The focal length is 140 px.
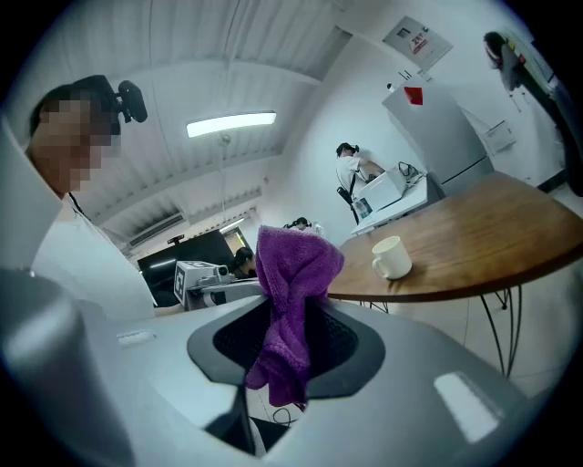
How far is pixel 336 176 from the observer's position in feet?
7.74

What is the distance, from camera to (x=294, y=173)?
313.8 cm

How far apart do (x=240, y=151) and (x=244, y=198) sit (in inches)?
79.79

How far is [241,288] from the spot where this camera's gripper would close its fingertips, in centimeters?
8.9

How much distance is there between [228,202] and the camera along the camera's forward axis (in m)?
4.19

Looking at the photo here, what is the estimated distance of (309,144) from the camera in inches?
97.20

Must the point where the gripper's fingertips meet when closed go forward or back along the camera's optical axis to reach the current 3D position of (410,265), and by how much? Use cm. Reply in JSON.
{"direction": "forward", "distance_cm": 20.4}

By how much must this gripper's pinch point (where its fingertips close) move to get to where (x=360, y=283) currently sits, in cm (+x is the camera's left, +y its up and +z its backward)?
(-24.9, -12.8, -32.5)

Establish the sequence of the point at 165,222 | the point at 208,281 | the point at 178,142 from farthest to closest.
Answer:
1. the point at 165,222
2. the point at 178,142
3. the point at 208,281

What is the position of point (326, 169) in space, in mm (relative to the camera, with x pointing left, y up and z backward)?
(-687, 1184, -2453)

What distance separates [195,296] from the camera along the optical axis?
0.612ft

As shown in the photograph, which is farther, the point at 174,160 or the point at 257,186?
the point at 257,186

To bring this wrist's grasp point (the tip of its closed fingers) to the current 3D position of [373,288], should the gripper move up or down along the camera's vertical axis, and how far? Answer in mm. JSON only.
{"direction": "down", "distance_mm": 120}

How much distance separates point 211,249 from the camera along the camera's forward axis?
6.369 feet

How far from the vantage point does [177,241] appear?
1736 mm

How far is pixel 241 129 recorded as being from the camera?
2044 millimetres

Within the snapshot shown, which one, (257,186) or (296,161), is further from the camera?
(257,186)

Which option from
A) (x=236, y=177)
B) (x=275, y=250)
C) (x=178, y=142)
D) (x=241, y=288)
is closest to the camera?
(x=275, y=250)

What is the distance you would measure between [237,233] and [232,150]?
3300mm

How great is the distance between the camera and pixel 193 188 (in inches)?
104.58

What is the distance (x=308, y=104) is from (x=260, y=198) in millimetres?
3554

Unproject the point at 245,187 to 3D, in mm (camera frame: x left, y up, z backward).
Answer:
(1404, 1359, -4053)

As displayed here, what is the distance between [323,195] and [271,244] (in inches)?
113.36

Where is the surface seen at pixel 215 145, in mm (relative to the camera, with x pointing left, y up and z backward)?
(1343, 1530, -2044)

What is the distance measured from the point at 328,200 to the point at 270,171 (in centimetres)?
209.4

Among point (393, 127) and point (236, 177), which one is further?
point (236, 177)

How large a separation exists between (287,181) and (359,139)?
2.05m
